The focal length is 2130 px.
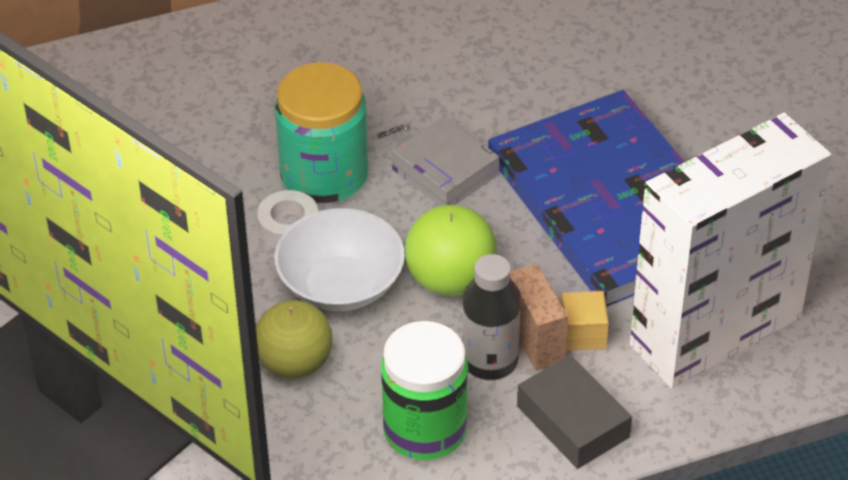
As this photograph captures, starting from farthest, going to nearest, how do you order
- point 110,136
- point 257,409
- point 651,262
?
point 651,262 → point 257,409 → point 110,136

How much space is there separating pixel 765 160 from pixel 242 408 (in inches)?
19.66

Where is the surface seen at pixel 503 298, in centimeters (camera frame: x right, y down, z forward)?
(6.8, 5.0, 181.3)

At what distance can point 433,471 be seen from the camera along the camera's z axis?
181.1cm

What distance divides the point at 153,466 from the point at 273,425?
112 millimetres

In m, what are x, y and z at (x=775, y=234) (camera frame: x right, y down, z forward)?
(0.298, -0.005, 1.803)

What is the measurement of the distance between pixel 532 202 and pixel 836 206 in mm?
290

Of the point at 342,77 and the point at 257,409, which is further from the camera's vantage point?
the point at 342,77

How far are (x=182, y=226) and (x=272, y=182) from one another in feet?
1.912

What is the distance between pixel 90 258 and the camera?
1601mm

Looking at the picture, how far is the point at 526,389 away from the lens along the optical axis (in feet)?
6.013

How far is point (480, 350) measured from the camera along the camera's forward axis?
1851 millimetres

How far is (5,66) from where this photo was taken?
1.512 meters

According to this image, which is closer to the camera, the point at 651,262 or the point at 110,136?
the point at 110,136

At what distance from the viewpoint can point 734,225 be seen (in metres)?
1.755

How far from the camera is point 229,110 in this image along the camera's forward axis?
6.941ft

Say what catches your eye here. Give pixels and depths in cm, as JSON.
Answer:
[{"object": "jar", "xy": [424, 391], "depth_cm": 174.9}, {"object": "bottle", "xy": [491, 320], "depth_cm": 181.9}]

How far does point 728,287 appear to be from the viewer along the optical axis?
5.952 ft
